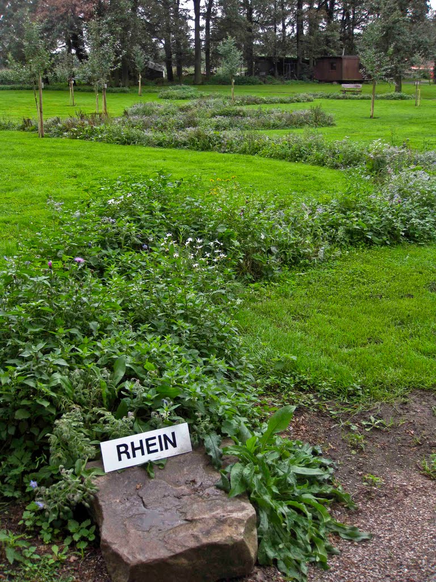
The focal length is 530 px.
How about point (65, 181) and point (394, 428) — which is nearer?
point (394, 428)

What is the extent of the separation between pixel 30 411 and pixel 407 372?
9.60ft

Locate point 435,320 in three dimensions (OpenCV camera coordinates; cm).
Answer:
(216, 30, 524)

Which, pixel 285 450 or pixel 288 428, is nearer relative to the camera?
pixel 285 450

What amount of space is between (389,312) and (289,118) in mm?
15734

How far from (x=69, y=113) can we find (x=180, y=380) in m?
21.0

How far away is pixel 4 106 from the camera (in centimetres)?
2619

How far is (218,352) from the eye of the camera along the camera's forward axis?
4.17m

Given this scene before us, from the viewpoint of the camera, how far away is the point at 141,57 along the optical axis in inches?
1366

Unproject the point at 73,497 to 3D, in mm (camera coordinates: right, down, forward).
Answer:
(-714, 1016, 2609)

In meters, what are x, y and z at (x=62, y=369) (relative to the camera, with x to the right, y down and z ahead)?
(-0.92, 0.46, 3.12)

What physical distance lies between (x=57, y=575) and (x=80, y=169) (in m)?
9.44

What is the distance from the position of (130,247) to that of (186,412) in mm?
2792

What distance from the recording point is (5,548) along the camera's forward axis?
2.42 meters

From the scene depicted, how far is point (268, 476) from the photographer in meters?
2.76

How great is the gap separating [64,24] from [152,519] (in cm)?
4383

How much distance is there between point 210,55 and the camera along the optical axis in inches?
1972

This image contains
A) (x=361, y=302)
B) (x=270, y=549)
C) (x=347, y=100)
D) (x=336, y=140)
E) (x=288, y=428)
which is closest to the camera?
(x=270, y=549)

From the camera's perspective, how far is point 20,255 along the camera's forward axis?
4.60 meters

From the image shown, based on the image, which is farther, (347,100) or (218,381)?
(347,100)

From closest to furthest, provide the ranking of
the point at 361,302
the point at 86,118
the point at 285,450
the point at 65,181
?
the point at 285,450 < the point at 361,302 < the point at 65,181 < the point at 86,118

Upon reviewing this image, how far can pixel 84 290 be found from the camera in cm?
392

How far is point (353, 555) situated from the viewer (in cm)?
263
